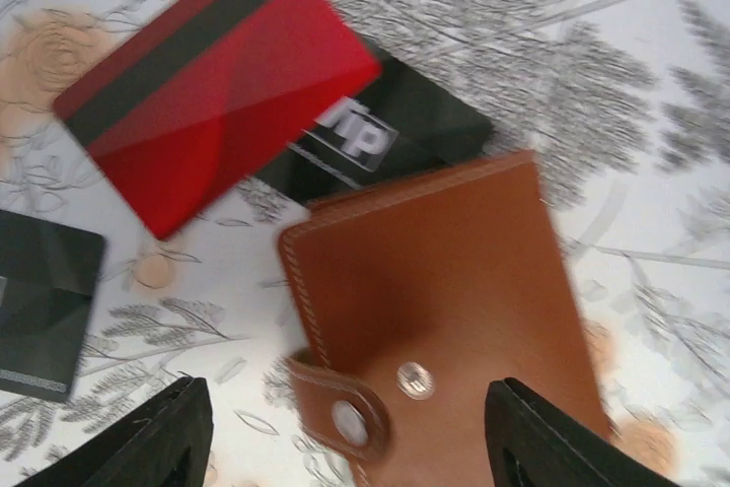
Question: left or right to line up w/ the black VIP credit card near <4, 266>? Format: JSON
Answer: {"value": "left"}

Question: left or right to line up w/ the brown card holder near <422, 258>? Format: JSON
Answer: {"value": "right"}

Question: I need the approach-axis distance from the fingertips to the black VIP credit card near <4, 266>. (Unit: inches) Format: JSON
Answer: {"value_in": 1.7}

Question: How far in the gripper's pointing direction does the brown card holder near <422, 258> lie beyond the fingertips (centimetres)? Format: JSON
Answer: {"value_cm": 3.8}

